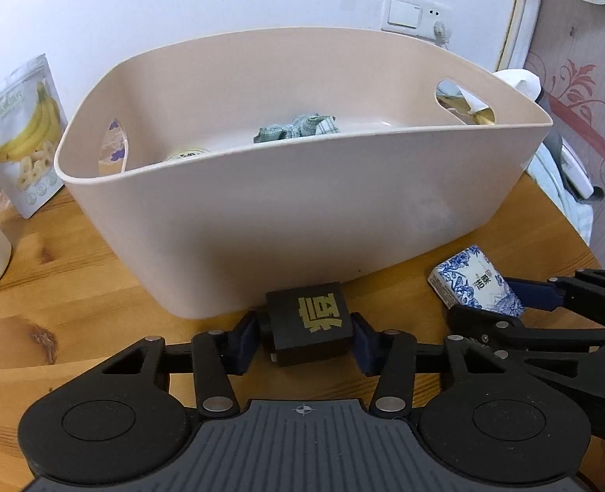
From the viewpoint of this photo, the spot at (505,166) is 13.5 centimeters away.
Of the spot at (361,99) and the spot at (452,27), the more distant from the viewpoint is the spot at (452,27).
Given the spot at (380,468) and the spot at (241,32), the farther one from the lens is the spot at (241,32).
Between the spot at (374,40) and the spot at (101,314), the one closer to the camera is the spot at (101,314).
